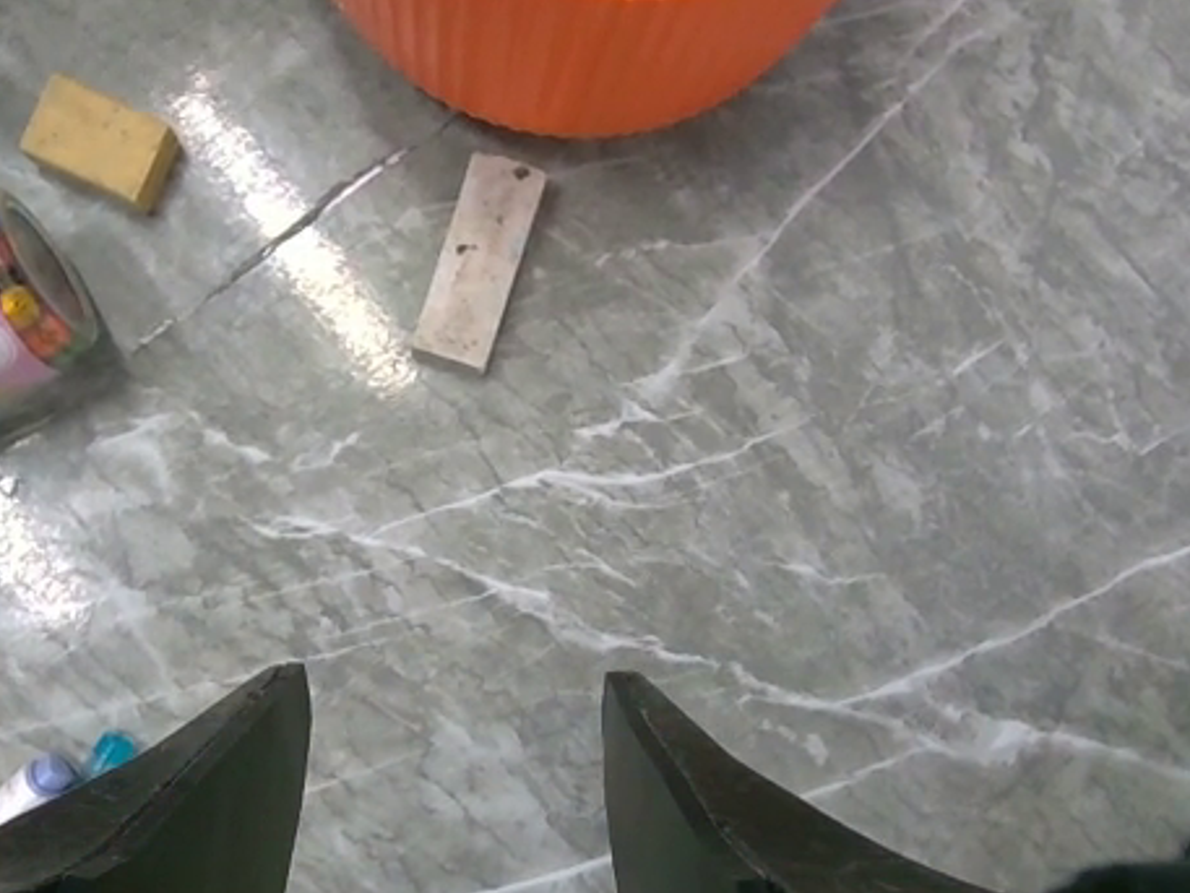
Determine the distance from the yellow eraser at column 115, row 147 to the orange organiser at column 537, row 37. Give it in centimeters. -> Approx. 11.8 cm
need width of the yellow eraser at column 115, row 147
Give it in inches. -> Approx. 0.9 in
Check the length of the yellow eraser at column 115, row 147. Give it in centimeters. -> Approx. 3.6 cm
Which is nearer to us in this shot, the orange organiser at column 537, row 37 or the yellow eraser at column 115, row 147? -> The orange organiser
